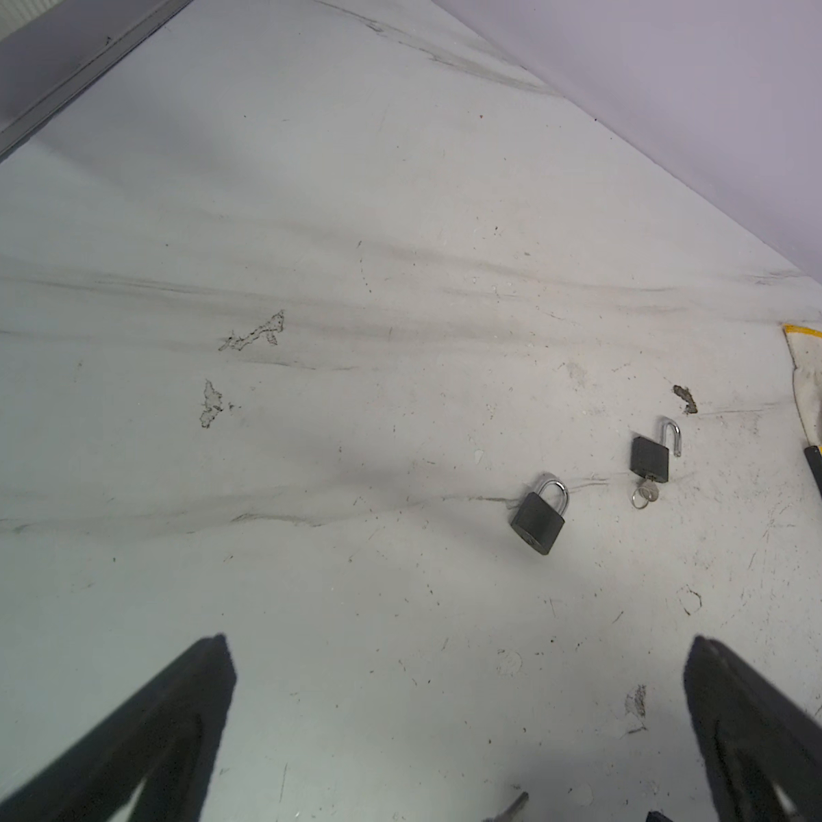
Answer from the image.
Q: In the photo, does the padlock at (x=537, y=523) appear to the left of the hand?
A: no
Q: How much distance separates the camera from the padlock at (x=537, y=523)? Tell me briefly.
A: Approximately 12.8 inches.
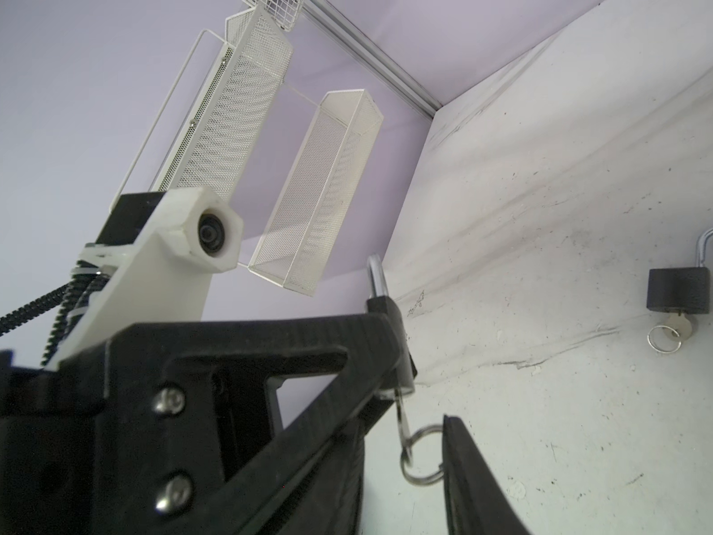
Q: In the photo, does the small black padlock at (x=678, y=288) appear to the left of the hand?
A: no
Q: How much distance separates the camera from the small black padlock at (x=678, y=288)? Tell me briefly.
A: Approximately 8.2 inches.
